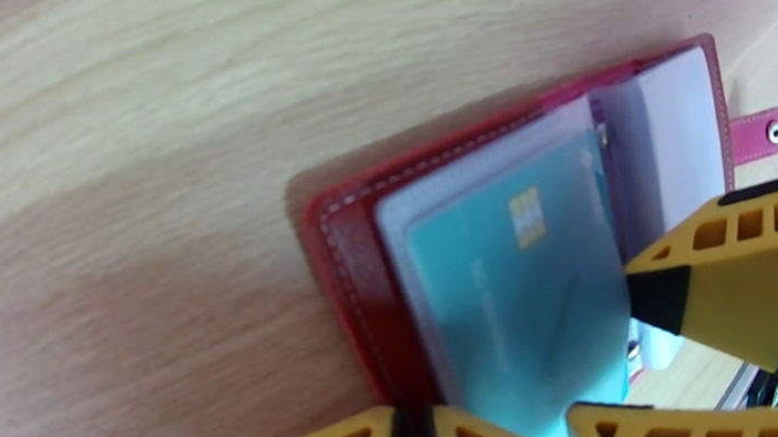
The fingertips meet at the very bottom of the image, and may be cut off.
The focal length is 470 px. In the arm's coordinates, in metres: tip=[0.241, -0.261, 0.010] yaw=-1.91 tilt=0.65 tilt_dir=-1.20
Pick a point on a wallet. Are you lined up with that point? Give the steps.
Wallet: pixel (468, 257)
Going straight down, the gripper lands at: (404, 412)
Gap right in the image ≈ 0.008 m
Gap up in the image ≈ 0.037 m
Image right, in the arm's axes = (cos(yaw), sin(yaw)) = (cos(-1.91), sin(-1.91)) = (-0.333, -0.943)
Image up, in the arm's axes = (-sin(yaw), cos(yaw)) = (0.943, -0.333)
Move = gap right × image right + gap up × image up = 0.008 × (-0.333, -0.943) + 0.037 × (0.943, -0.333) = (0.032, -0.020) m
Goal = tip + move = (0.241, -0.261) + (0.032, -0.020) = (0.273, -0.281) m
Length of the move = √(0.032² + (-0.020)²) = 0.038 m
Lined up (within 0.02 m)? 0.038 ≥ 0.02, so no
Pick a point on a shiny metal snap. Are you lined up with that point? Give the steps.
Shiny metal snap: pixel (776, 131)
Going straight down, the gripper lands at: (404, 412)
Gap right in the image ≈ 0.169 m
Gap up in the image ≈ 0.071 m
Image right, in the arm's axes = (cos(yaw), sin(yaw)) = (cos(-1.91), sin(-1.91)) = (-0.333, -0.943)
Image up, in the arm's axes = (-sin(yaw), cos(yaw)) = (0.943, -0.333)
Move = gap right × image right + gap up × image up = 0.169 × (-0.333, -0.943) + 0.071 × (0.943, -0.333) = (0.011, -0.183) m
Goal = tip + move = (0.241, -0.261) + (0.011, -0.183) = (0.252, -0.444) m
Length of the move = √(0.011² + (-0.183)²) = 0.183 m
Lined up (within 0.02 m)? 0.183 ≥ 0.02, so no
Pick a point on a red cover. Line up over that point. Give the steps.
Red cover: pixel (339, 230)
Going straight down, the gripper lands at: (404, 412)
Gap right in the image ≈ -0.015 m
Gap up in the image ≈ 0.043 m
Image right, in the arm's axes = (cos(yaw), sin(yaw)) = (cos(-1.91), sin(-1.91)) = (-0.333, -0.943)
Image up, in the arm's axes = (-sin(yaw), cos(yaw)) = (0.943, -0.333)
Move = gap right × image right + gap up × image up = -0.015 × (-0.333, -0.943) + 0.043 × (0.943, -0.333) = (0.046, 0.000) m
Goal = tip + move = (0.241, -0.261) + (0.046, 0.000) = (0.287, -0.261) m
Length of the move = √(0.046² + 0.000²) = 0.046 m
Lined up before moving (within 0.02 m)? 0.046 ≥ 0.02, so no
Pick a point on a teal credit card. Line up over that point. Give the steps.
Teal credit card: pixel (518, 262)
Going straight down, the gripper lands at: (404, 412)
Gap right in the image ≈ 0.021 m
Gap up in the image ≈ 0.035 m
Image right, in the arm's axes = (cos(yaw), sin(yaw)) = (cos(-1.91), sin(-1.91)) = (-0.333, -0.943)
Image up, in the arm's axes = (-sin(yaw), cos(yaw)) = (0.943, -0.333)
Move = gap right × image right + gap up × image up = 0.021 × (-0.333, -0.943) + 0.035 × (0.943, -0.333) = (0.026, -0.031) m
Goal = tip + move = (0.241, -0.261) + (0.026, -0.031) = (0.267, -0.292) m
Length of the move = √(0.026² + (-0.031)²) = 0.040 m
Lined up before moving (within 0.02 m)? 0.040 ≥ 0.02, so no
